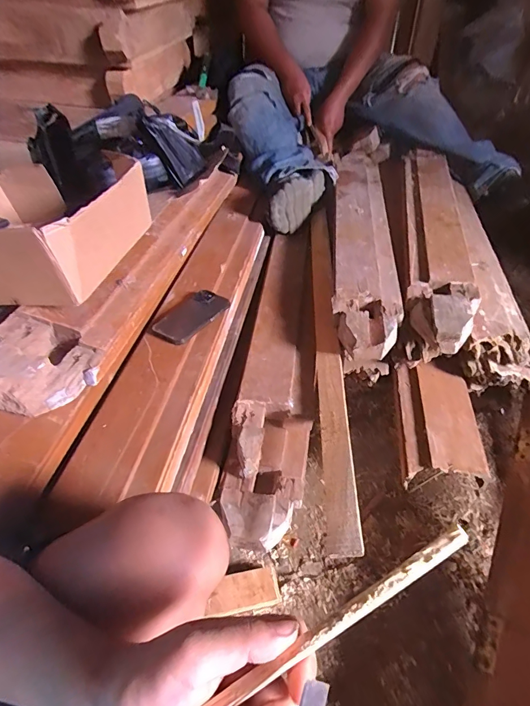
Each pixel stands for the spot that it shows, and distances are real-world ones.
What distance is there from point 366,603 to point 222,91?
164.4 cm

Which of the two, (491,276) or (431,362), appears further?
(491,276)

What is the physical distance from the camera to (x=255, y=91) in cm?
138.2

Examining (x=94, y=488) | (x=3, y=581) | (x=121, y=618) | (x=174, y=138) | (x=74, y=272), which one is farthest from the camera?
(x=174, y=138)

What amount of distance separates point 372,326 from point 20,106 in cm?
146.3

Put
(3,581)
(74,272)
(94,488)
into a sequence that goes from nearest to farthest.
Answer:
(3,581) < (94,488) < (74,272)

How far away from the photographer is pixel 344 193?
3.730 feet

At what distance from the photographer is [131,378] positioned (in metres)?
0.614

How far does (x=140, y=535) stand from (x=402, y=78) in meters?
1.678

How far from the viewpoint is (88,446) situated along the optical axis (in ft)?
1.714

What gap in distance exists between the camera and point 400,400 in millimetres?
741

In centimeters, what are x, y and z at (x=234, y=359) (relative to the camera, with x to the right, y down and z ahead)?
(-6.1, 2.0, 76.8)

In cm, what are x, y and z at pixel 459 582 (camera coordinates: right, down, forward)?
(36.5, 43.5, 65.8)

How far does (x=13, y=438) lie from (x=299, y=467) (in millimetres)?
406

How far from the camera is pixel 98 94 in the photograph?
134.6 cm

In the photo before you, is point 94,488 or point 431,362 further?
point 431,362

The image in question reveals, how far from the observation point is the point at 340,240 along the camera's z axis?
0.955 metres

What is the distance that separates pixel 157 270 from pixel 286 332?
0.269 meters

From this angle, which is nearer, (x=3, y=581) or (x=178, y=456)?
(x=3, y=581)

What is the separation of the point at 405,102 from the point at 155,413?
1.408m

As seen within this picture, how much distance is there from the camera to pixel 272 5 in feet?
5.041

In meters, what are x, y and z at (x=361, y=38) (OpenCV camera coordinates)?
(0.350, -1.114, 1.532)

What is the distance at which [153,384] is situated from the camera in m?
0.604
